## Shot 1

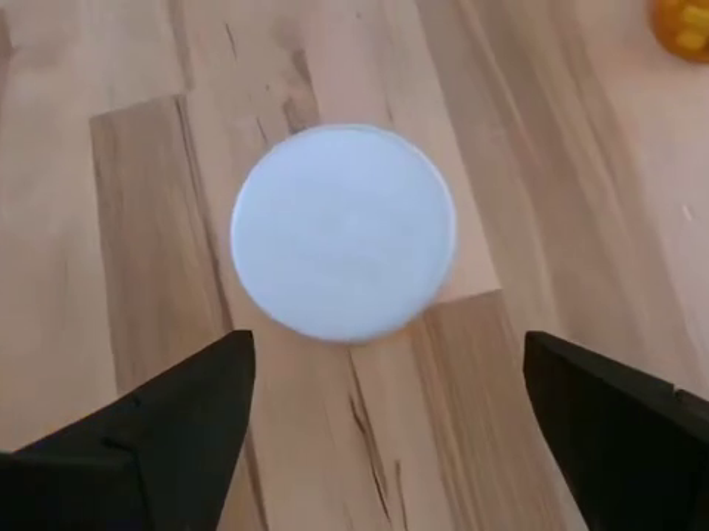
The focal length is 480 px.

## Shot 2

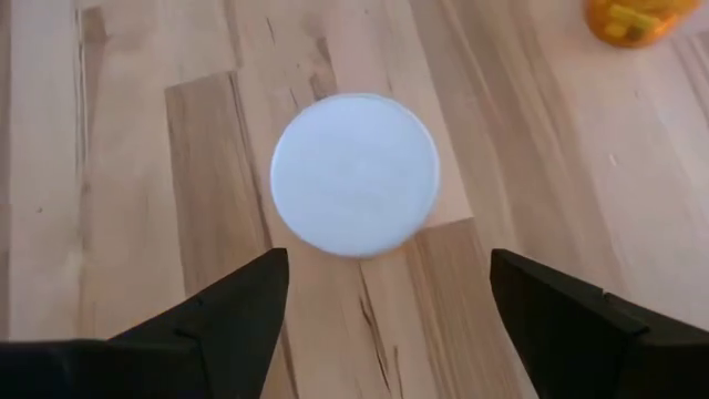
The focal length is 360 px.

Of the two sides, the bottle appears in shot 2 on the right.
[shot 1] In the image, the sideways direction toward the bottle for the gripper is right.
